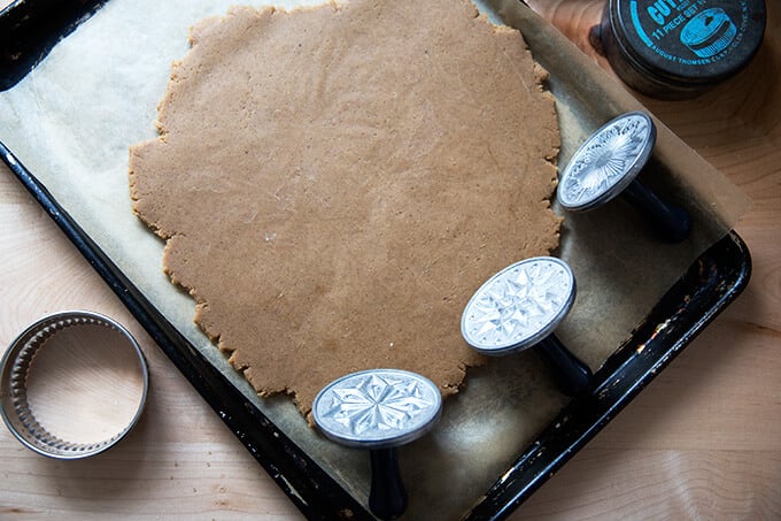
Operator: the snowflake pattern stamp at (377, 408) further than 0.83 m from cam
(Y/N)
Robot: N
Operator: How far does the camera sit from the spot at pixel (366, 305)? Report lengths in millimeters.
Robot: 704 mm
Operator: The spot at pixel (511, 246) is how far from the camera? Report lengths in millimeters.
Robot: 710 mm
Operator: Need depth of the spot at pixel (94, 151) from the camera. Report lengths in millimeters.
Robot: 730 mm
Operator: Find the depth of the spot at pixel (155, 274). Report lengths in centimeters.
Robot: 71.3 cm
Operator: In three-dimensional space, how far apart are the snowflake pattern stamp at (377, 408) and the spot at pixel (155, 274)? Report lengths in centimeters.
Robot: 18.2 cm
